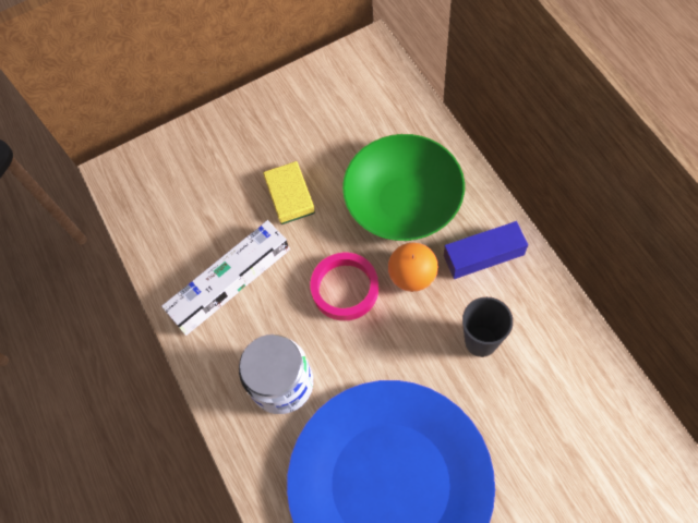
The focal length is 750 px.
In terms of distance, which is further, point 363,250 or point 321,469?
point 363,250

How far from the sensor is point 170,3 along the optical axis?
1111 millimetres

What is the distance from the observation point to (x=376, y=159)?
1161 millimetres

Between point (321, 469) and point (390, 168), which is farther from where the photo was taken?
point (390, 168)

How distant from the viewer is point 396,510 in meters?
0.972

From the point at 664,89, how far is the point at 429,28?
0.710 metres

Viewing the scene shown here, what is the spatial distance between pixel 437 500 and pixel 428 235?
14.21 inches

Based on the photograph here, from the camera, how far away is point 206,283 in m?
1.081

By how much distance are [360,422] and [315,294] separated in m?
0.190

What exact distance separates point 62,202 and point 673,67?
70.97 inches

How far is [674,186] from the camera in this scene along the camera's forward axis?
1.019m

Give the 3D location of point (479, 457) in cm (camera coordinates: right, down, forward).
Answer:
(16.9, 25.4, 97.7)

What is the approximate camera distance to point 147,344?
196.1 cm

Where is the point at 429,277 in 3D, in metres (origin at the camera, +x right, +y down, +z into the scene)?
(0.112, 0.022, 1.051)

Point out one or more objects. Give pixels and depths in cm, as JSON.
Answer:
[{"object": "box", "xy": [226, 277], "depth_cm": 108.3}, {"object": "sponge", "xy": [289, 193], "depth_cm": 114.4}, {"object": "bowl", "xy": [404, 186], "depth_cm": 115.9}]

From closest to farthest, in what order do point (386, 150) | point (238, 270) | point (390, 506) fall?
point (390, 506) < point (238, 270) < point (386, 150)

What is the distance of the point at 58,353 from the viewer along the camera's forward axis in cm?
196.8

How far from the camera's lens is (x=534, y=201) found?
1465 millimetres
